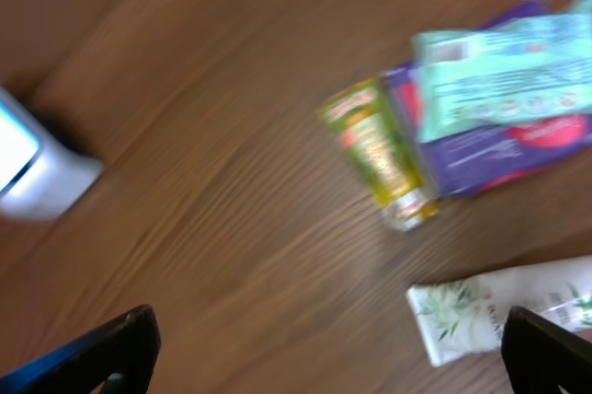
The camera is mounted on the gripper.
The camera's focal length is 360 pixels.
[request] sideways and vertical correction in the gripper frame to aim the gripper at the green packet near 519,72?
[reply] Go 13.8 centimeters right and 4.6 centimeters up.
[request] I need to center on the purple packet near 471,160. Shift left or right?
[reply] That's right.
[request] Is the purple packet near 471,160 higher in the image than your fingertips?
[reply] Yes.
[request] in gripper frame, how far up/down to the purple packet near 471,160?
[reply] Move the gripper 2.0 centimeters down.
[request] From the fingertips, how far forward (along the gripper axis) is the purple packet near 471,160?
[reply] Around 19.6 centimeters forward.
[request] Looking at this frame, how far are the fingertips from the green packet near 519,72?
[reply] roughly 24.9 centimeters
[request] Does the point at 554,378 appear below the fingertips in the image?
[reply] Yes.
